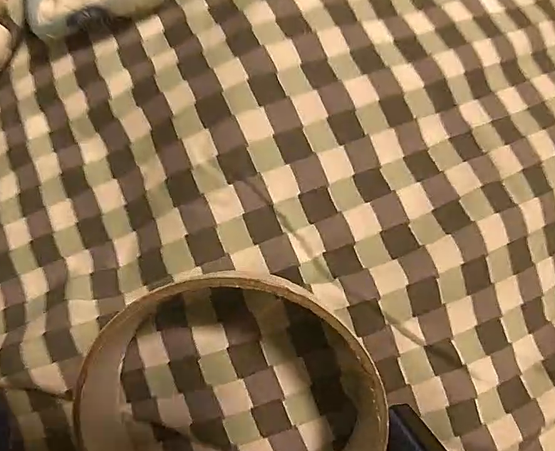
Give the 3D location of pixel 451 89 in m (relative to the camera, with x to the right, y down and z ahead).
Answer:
(0.059, -0.045, 0.133)

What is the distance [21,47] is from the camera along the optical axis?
0.476ft

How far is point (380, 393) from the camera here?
9.9 cm

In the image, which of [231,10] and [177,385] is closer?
[177,385]

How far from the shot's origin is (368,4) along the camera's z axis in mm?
140

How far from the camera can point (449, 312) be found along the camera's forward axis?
4.63 inches

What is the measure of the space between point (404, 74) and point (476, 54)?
0.105ft

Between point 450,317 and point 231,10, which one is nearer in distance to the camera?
point 450,317

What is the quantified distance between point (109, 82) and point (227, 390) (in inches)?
4.27

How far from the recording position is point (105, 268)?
0.414 feet

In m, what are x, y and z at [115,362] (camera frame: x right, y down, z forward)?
(-0.045, 0.038, 0.113)

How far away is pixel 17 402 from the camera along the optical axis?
0.374 ft

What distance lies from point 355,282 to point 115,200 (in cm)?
7.7

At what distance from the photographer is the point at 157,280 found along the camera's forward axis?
0.403ft

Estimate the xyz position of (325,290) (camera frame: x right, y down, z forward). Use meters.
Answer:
(0.014, 0.017, 0.120)

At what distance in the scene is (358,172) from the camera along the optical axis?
0.127m

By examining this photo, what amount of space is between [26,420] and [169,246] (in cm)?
7.4

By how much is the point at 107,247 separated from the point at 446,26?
0.139 meters

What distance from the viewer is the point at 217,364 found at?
118 millimetres

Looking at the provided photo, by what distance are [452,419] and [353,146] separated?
84mm
